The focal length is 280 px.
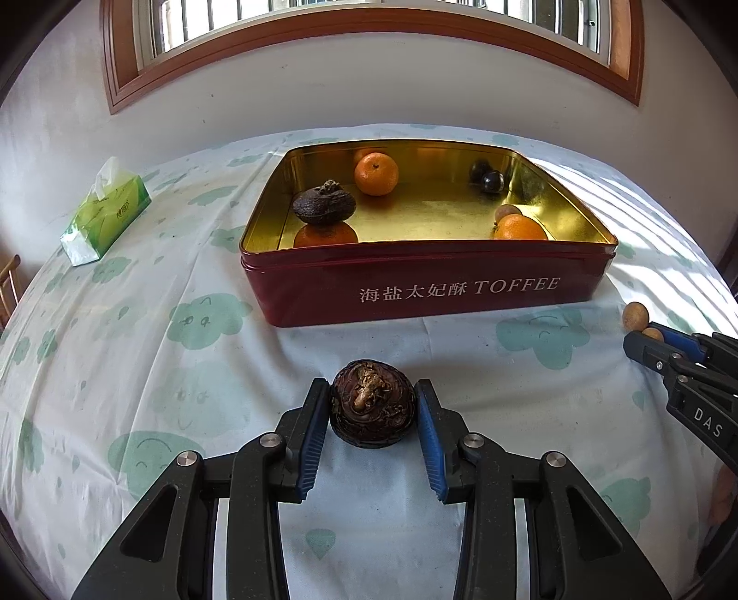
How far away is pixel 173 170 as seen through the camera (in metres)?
0.406

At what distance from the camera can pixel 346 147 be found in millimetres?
239

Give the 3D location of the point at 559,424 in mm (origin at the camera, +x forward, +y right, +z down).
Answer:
(111, 94, 56)

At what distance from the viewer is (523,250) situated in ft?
0.418

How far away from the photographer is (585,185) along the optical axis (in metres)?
0.322

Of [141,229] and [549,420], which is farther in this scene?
[141,229]

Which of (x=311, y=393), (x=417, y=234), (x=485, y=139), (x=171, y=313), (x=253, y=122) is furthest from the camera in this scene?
(x=253, y=122)

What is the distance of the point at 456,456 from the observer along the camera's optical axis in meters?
0.071

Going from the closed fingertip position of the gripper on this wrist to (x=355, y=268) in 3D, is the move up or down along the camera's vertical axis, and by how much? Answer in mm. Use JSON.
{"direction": "up", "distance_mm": 55}

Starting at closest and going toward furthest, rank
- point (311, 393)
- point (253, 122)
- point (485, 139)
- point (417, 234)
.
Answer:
point (311, 393) → point (417, 234) → point (485, 139) → point (253, 122)

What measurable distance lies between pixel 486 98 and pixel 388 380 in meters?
0.703

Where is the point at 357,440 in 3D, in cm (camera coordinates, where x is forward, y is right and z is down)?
(10.6, -0.5, 5.2)

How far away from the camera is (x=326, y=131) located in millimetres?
435

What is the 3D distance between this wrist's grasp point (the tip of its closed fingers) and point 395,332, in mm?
35

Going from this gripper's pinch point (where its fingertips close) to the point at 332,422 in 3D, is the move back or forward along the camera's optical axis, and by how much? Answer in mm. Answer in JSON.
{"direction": "back", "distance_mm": 19}

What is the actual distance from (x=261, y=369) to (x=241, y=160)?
39.1cm

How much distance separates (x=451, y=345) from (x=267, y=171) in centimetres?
32.5

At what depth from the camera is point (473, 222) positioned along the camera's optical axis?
225 mm

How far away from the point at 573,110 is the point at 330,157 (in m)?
0.724

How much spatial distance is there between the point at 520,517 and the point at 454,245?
12.8 centimetres

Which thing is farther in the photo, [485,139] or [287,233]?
[485,139]

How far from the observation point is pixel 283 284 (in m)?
0.133

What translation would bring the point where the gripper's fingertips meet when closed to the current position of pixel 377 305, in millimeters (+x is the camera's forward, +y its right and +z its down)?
(19, 4, -38)

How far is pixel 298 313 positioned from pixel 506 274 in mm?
113

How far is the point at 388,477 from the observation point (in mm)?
103

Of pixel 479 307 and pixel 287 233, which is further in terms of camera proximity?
pixel 287 233

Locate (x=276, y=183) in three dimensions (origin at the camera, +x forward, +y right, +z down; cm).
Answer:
(19.6, -7.3, -10.0)
